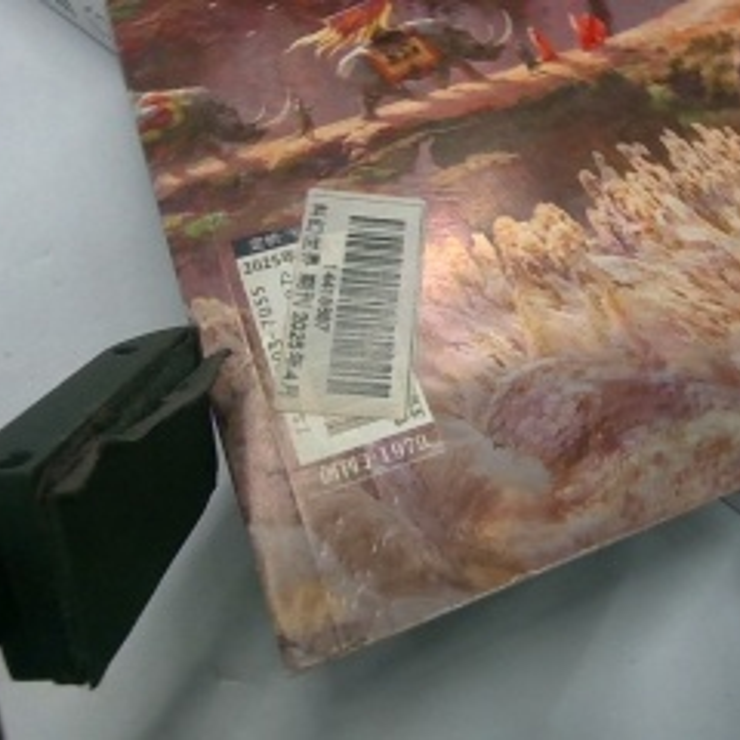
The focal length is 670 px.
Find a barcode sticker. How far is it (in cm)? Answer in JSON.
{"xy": [349, 331], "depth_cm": 10.0}
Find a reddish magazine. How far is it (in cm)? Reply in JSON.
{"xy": [525, 208], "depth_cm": 11.0}
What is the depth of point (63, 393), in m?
0.074
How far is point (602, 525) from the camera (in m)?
0.091
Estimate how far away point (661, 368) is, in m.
0.099
